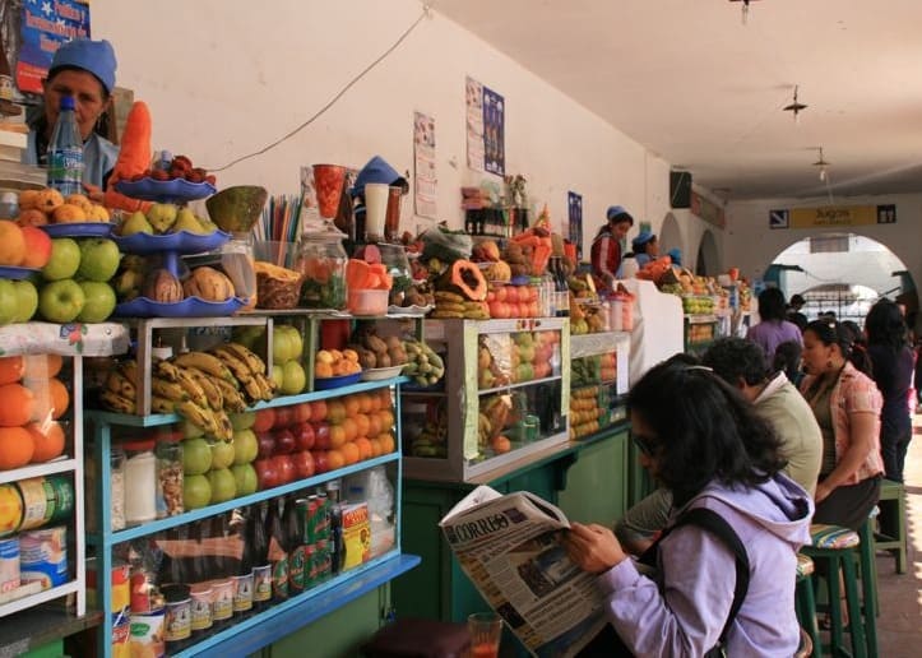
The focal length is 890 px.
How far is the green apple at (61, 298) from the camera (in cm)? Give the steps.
Edges: (39, 301), (85, 301)
Actual size: about 9.3 cm
Size in pixels = 85 - 39 = 46 px
Distance from the camera = focal length * actual size / size in pixels = 890 * 9.3 / 46 = 179.9 cm
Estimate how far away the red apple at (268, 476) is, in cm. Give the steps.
Edges: (264, 458), (270, 488)
Actual size: about 8.1 cm
Size in pixels = sqrt((270 - 264)^2 + (488 - 458)^2) = 31 px
Distance from the camera = focal length * actual size / size in pixels = 890 * 8.1 / 31 = 232.5 cm
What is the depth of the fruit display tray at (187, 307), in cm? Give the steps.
Edges: (116, 307), (243, 307)
Actual size: about 27.9 cm
Size in pixels = 243 - 116 = 127 px
Distance from the camera = focal length * actual size / size in pixels = 890 * 27.9 / 127 = 195.5 cm
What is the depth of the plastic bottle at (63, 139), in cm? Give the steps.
Edges: (65, 95), (65, 195)
Actual size: about 23.0 cm
Size in pixels = 195 - 95 = 100 px
Distance from the camera = focal length * actual size / size in pixels = 890 * 23.0 / 100 = 204.7 cm
